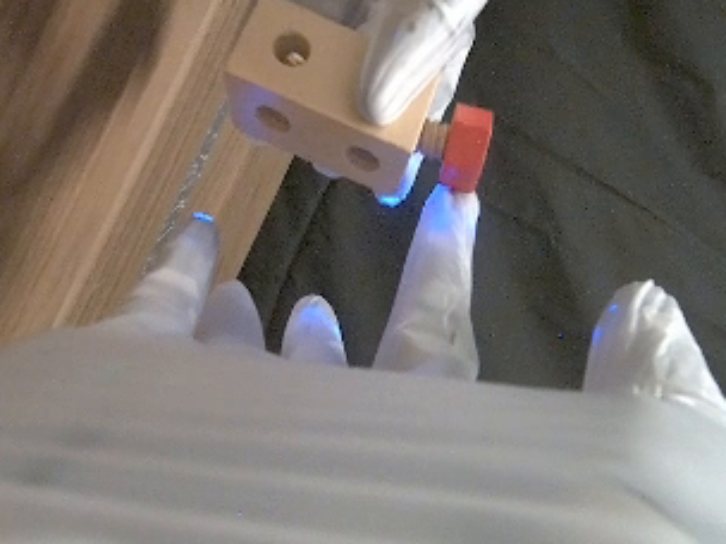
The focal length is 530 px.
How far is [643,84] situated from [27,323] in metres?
0.706

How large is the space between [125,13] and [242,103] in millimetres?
119

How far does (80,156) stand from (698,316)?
696mm

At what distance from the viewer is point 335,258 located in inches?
25.01

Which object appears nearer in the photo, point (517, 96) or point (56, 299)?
point (56, 299)

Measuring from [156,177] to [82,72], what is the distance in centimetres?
10.5

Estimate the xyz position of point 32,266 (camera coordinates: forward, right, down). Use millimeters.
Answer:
(253, -157, -2)

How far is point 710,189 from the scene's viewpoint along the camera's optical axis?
67.3 cm

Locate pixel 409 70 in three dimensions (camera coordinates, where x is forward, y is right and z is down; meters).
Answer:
(0.161, 0.014, -0.056)

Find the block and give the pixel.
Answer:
(321, 99)

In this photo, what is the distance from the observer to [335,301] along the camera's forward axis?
2.078ft

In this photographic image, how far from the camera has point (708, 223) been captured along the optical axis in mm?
671

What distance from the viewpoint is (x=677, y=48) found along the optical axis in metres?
0.676

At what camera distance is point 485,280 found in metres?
0.652

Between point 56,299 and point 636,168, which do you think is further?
point 636,168

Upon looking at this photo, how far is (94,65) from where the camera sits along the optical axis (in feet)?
0.774

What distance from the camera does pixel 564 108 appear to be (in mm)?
667
